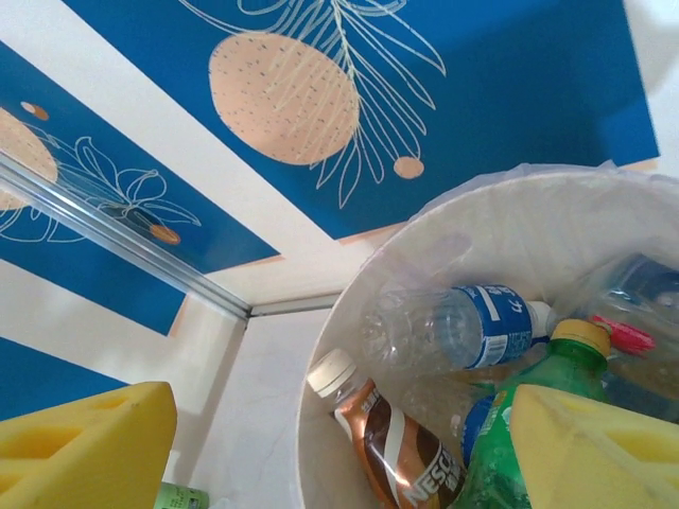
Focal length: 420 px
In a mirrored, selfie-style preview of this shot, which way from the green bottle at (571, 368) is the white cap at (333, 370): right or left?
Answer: Right
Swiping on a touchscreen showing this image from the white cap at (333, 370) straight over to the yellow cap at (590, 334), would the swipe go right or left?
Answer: Right
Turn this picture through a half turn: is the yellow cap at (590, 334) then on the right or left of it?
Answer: Left
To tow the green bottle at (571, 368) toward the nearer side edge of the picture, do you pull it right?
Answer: Yes
